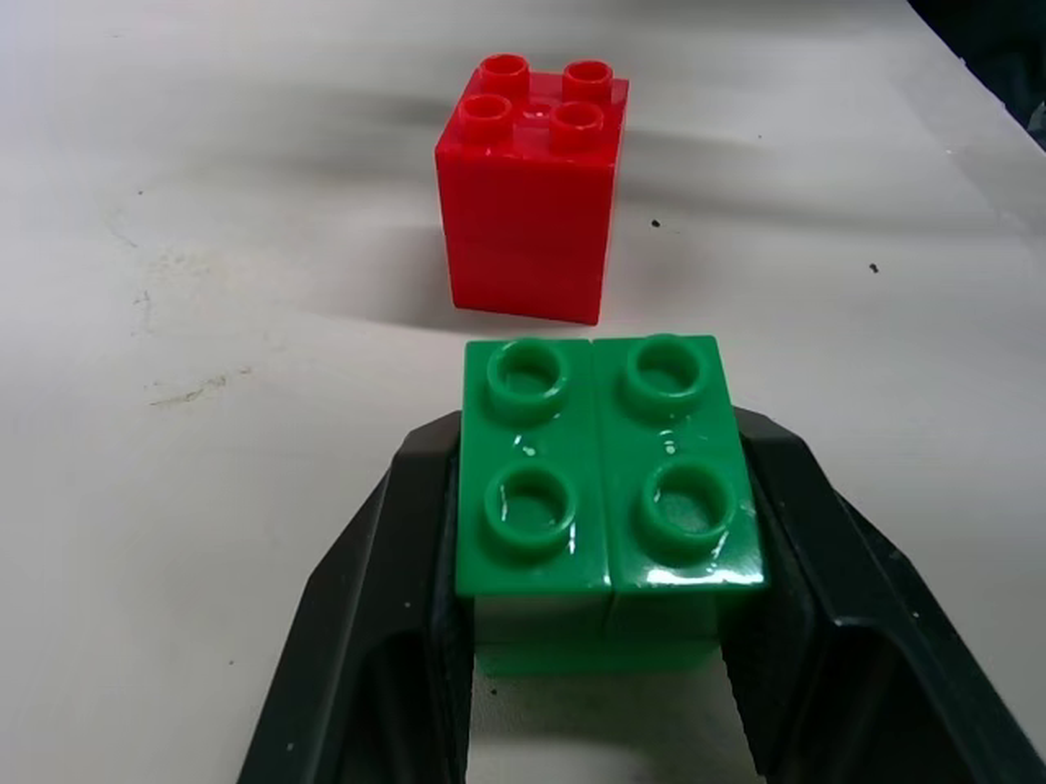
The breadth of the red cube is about 3.1cm.
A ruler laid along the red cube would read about 4.7cm.
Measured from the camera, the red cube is 11.1cm away.
